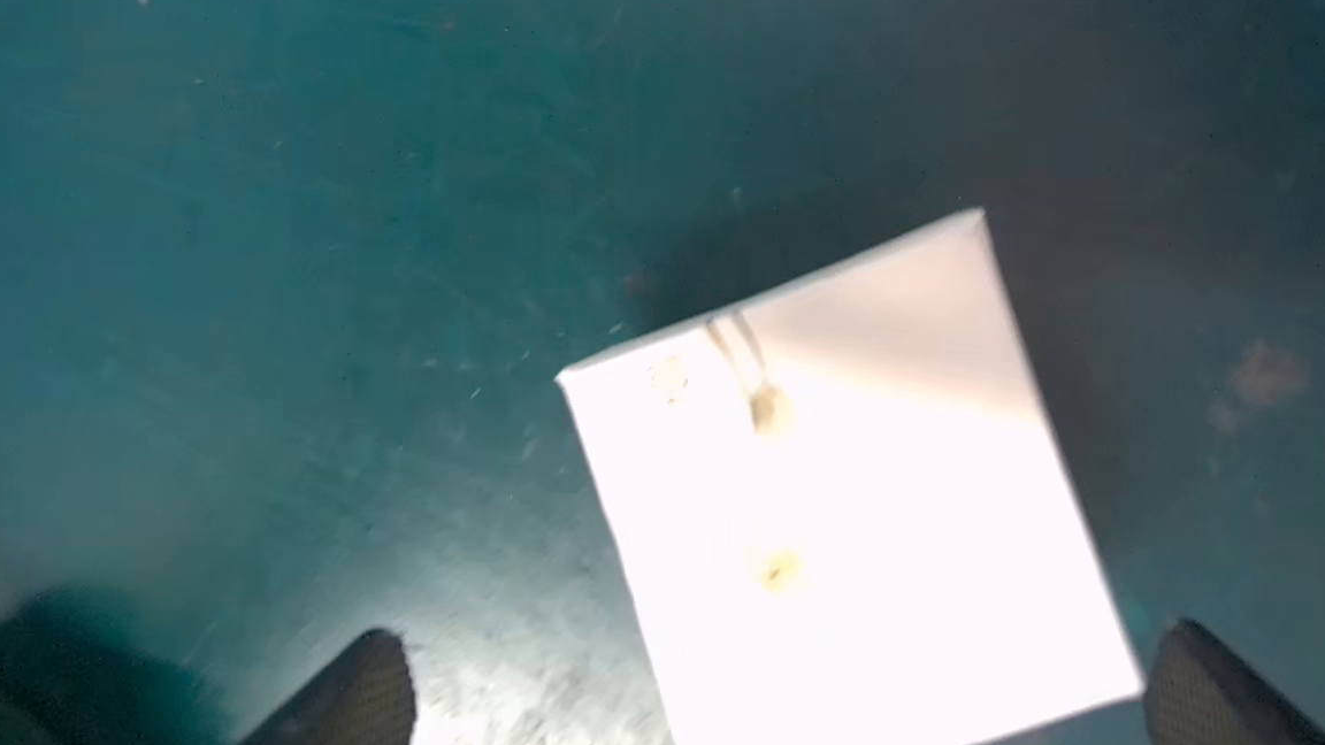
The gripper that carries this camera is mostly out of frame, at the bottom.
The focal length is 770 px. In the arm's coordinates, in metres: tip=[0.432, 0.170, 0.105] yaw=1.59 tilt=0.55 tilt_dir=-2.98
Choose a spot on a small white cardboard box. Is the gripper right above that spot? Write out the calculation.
Small white cardboard box: pixel (872, 603)
Where the gripper would land: (809, 566)
Gap right in the image ≈ 0.012 m
Gap up in the image ≈ -0.006 m
Image right, in the arm's axes = (cos(yaw), sin(yaw)) = (cos(1.59), sin(1.59)) = (-0.019, 1.000)
Image up, in the arm's axes = (-sin(yaw), cos(yaw)) = (-1.000, -0.019)
Move = gap right × image right + gap up × image up = 0.012 × (-0.019, 1.000) + (-0.006) × (-1.000, -0.019) = (0.006, 0.012) m
Goal = tip + move = (0.432, 0.170) + (0.006, 0.012) = (0.438, 0.182) m
Length of the move = √(0.006² + 0.012²) = 0.013 m
Lined up (within 0.02 m)? 0.013 < 0.02, so yes
